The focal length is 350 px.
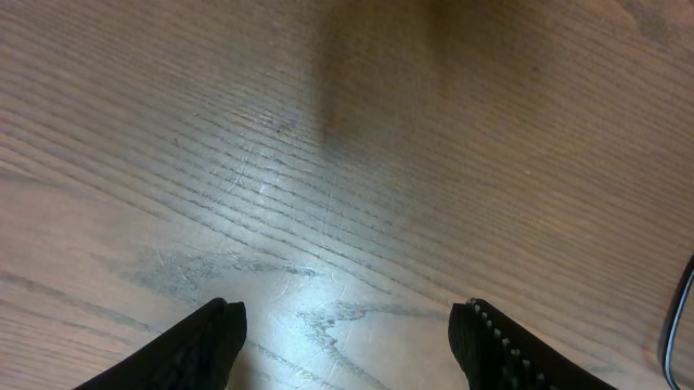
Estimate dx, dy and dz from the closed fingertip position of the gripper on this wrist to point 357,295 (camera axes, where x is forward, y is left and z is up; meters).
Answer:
(0.118, -0.006, -0.026)

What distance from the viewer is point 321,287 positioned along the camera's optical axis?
211mm

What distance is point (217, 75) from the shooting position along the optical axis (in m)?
0.171

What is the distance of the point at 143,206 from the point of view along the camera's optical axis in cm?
19.0

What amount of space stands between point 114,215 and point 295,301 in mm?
112

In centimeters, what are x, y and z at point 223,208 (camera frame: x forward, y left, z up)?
(19.3, 6.9, -0.7)

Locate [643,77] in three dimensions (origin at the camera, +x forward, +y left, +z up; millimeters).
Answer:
(180, -152, 61)

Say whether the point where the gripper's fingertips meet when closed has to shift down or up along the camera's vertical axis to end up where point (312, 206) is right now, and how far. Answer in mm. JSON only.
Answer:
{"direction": "up", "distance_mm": 28}

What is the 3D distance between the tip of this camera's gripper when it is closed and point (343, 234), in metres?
0.106

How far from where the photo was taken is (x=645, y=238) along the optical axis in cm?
21.0

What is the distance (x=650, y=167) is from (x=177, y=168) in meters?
0.260

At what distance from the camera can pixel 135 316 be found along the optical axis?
0.695 feet

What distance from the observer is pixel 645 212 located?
0.671 ft

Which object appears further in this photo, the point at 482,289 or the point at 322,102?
the point at 482,289

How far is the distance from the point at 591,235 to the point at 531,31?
0.123 metres

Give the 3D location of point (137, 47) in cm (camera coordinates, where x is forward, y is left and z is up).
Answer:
(16.6, 10.1, 7.1)

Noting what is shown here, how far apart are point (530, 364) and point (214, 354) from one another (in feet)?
0.225

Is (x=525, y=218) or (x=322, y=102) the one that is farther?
(x=525, y=218)

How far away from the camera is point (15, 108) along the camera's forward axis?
172 millimetres

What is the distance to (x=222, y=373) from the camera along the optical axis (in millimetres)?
90

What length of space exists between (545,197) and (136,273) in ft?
0.785

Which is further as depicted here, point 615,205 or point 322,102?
point 615,205

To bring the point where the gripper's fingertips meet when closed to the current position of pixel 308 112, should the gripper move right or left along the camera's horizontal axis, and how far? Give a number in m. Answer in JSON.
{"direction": "left", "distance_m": 0.020}

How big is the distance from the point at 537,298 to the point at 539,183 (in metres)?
0.076

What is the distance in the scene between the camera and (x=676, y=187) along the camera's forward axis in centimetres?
20.0
